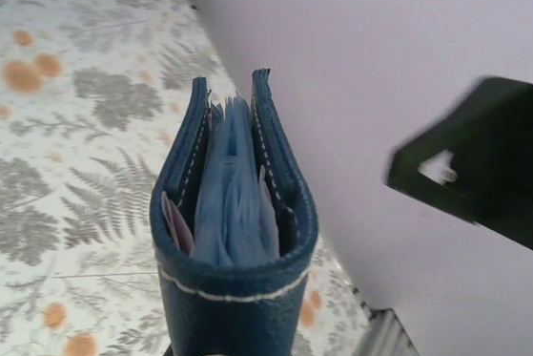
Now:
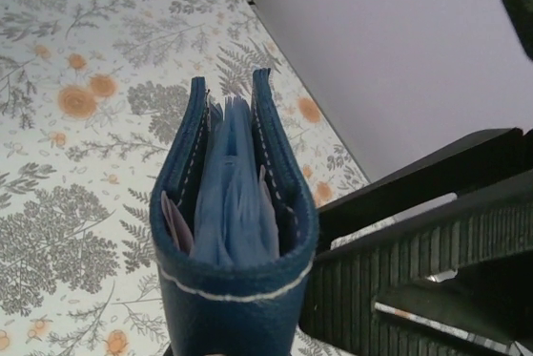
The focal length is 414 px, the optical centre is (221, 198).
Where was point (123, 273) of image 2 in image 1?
[63, 248]
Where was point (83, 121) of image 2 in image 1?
[27, 97]
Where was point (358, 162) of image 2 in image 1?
hidden
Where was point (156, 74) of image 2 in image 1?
[101, 61]
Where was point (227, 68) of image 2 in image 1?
[169, 64]
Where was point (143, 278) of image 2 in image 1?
[82, 254]
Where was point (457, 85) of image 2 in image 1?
[370, 102]
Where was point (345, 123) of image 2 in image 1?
hidden
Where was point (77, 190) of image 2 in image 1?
[19, 164]
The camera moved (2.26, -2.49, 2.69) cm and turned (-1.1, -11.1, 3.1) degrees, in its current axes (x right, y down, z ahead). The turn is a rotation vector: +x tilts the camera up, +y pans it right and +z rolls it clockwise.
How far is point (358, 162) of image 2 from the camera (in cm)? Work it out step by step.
Same point in image 1: hidden, so can't triangulate
Depth by eye ≈ 69.5 cm
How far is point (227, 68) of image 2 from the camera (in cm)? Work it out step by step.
Same point in image 1: (169, 64)
Lens distortion: small
Without the rotation = (169, 64) rotated by (1.1, 11.1, -3.1) degrees = (242, 57)
Shift in x = 242 - 227 = 15 px
Pixels from centre = 242 - 221 = 21 px
Depth = (focal length × move right - pixels from centre × move ahead) / shift = (414 × 2.26 - 21 × 2.69) / 15 = (935.64 - 56.49) / 15 = 879.15 / 15 = 58.6 cm
